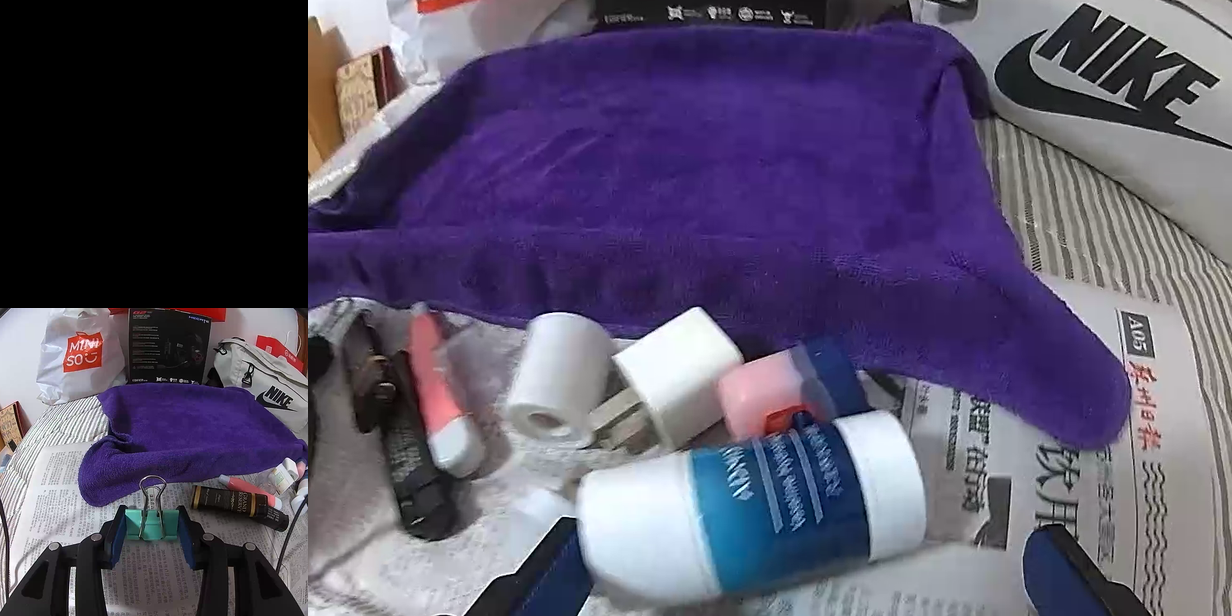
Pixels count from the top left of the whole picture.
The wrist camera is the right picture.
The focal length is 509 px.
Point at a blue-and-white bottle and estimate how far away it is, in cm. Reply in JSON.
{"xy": [752, 504], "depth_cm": 10.2}
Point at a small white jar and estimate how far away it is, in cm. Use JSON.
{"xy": [554, 375], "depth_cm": 12.7}
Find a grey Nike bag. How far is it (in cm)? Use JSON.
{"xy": [1171, 91], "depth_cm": 17.7}
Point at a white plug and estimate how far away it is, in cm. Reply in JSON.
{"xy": [678, 375], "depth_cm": 13.0}
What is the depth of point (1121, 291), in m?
0.19
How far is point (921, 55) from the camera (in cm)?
24.0
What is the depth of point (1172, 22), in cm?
15.8
